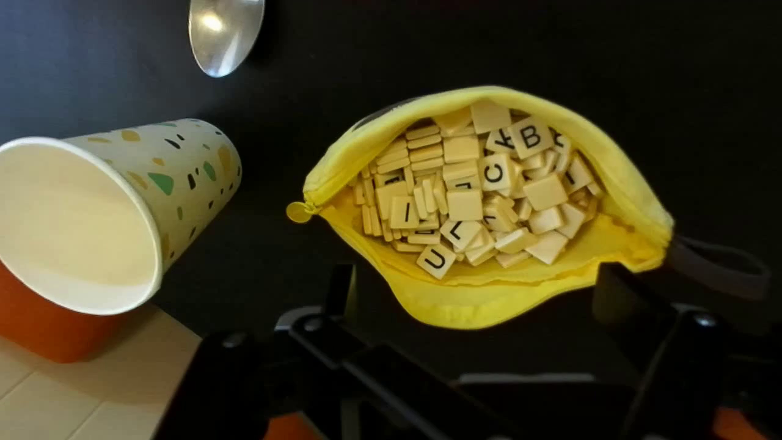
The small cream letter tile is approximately 1.8 cm in width.
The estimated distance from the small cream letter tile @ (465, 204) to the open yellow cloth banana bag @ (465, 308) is 5.9 cm.
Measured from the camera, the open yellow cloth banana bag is 25.1 cm away.
